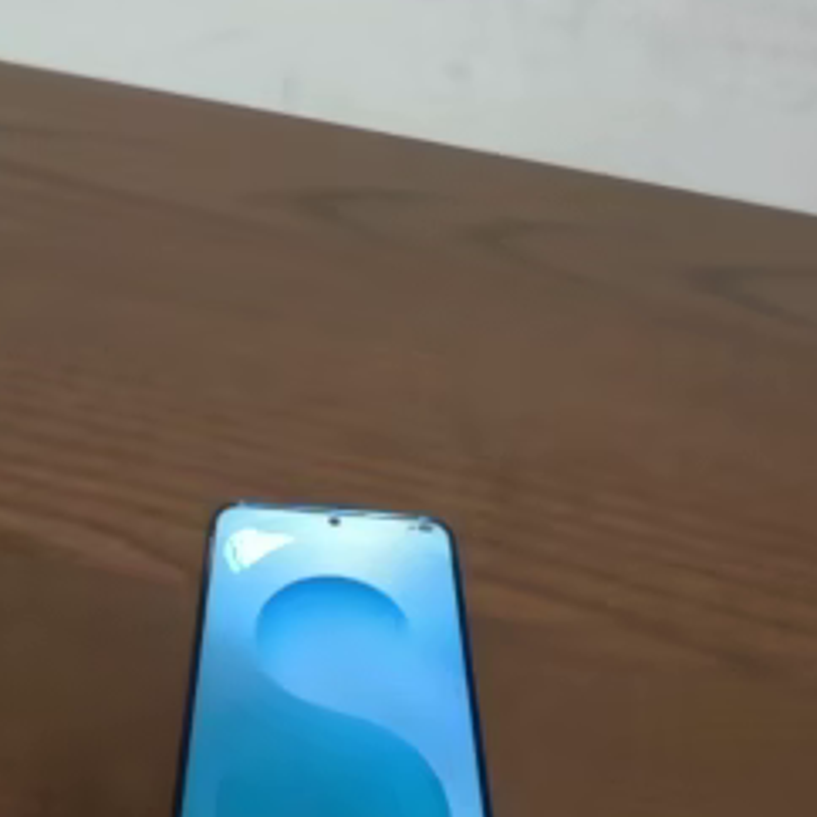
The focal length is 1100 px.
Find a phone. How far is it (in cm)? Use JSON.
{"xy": [335, 784], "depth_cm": 26.7}
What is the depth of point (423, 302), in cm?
48.1
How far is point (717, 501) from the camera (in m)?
0.40
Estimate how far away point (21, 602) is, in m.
0.31
